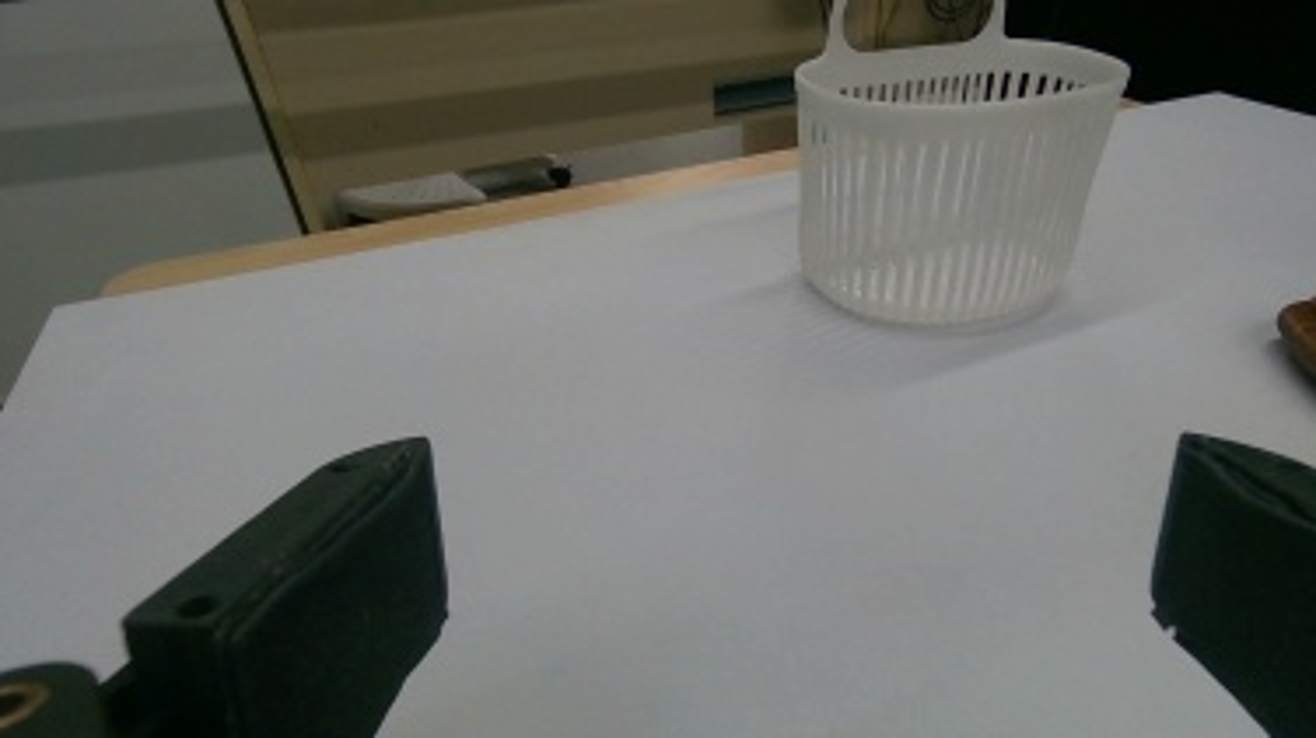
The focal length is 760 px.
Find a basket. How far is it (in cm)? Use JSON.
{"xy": [953, 131], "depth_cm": 27.0}
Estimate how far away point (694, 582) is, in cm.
21.7
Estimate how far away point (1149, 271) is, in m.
0.368
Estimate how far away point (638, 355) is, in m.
0.316
